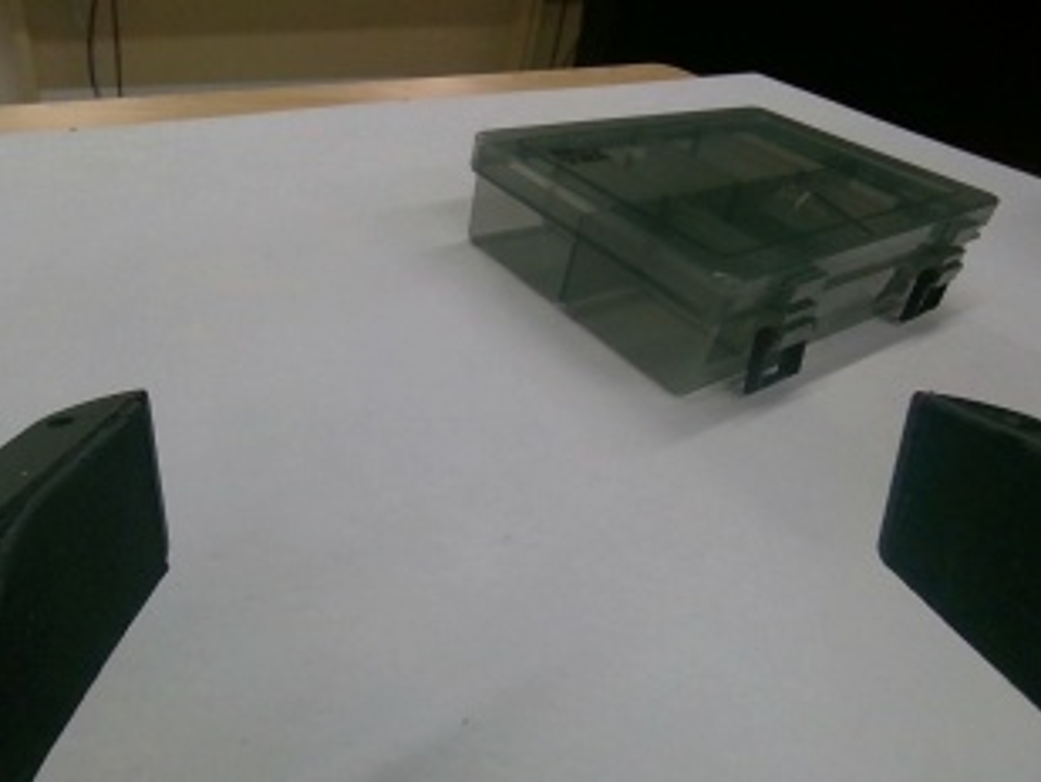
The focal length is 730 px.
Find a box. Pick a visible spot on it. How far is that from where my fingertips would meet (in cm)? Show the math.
Where the fingertips would meet: pixel (511, 446), depth ≈ 11.2 cm
Box: pixel (719, 234), depth ≈ 25.2 cm
Forward = object depth - fingertip depth = 25.2 - 11.2 = 14.0 cm
Right of the fingertips ≈ 8.6 cm
Down from the fingertips ≈ -6.5 cm
Straight-line distance = √(forward² + right² + down²) = √(14.0² + 8.6² + (-6.5)²) = 17.7 cm
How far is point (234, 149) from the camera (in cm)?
36.5
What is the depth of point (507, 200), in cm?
29.2
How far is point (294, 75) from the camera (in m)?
1.594
